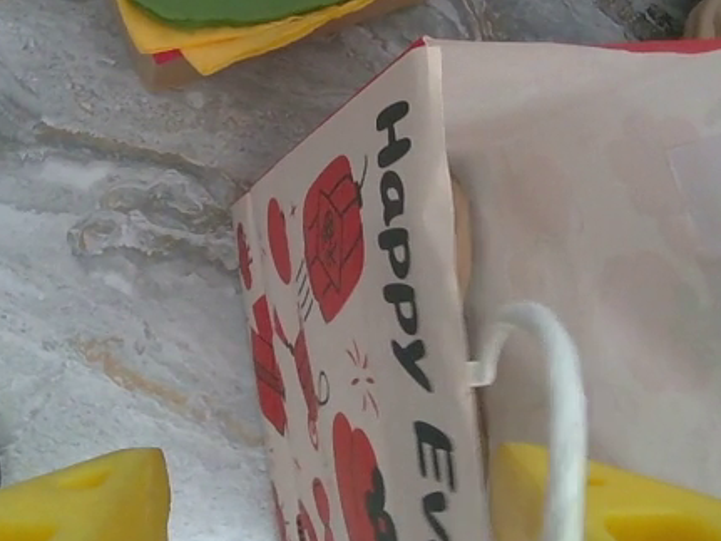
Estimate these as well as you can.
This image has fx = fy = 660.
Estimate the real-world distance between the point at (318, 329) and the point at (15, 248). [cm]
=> Around 20.4 cm.
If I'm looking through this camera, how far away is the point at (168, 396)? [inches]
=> Around 14.5 in.
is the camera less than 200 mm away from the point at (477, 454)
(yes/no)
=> Yes.
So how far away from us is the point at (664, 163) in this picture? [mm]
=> Around 226 mm.
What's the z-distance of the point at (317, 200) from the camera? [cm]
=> Around 21.5 cm.
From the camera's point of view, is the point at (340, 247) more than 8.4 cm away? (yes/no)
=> Yes.
